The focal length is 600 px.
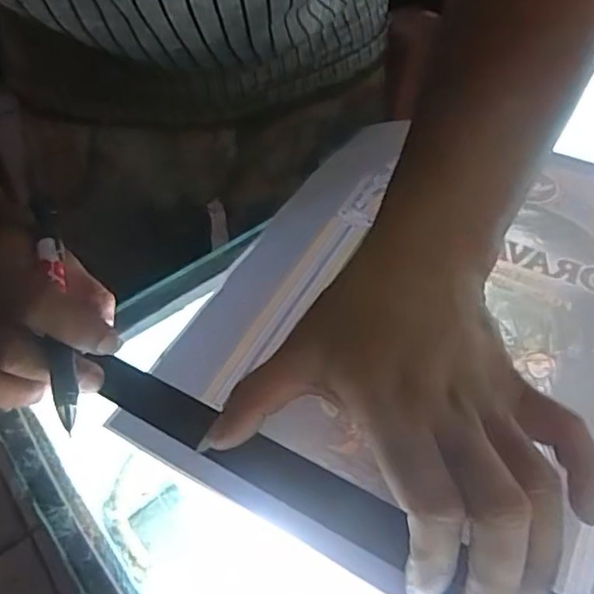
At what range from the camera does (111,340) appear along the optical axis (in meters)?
0.28

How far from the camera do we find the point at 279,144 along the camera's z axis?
21.12 inches

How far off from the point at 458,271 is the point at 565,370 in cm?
8.6

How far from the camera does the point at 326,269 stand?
1.156 feet

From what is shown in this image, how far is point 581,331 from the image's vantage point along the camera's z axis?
1.089 feet

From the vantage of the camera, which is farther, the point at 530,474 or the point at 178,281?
the point at 178,281

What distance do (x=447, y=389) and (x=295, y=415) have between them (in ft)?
0.24

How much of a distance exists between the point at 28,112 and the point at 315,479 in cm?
43.2

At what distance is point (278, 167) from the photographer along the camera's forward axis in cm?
56.2

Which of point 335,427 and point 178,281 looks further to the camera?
point 178,281

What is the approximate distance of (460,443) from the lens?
0.24 m

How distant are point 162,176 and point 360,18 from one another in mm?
220

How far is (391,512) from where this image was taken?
266mm

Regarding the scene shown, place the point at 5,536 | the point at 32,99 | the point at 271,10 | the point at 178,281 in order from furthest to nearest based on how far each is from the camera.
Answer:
1. the point at 5,536
2. the point at 32,99
3. the point at 178,281
4. the point at 271,10

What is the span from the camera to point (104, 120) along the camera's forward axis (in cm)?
49.0

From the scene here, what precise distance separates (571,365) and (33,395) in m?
0.27

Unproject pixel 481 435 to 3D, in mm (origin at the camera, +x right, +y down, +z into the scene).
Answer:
(70, 53, 243)

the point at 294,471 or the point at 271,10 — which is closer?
the point at 294,471

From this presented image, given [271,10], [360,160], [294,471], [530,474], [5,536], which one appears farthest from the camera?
[5,536]

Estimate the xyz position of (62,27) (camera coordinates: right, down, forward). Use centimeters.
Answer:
(-12.5, -14.4, 30.3)

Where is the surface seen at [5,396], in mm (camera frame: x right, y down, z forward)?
(-138, 47, 269)

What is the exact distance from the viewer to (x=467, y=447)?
9.43 inches

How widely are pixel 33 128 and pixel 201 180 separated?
0.16 metres
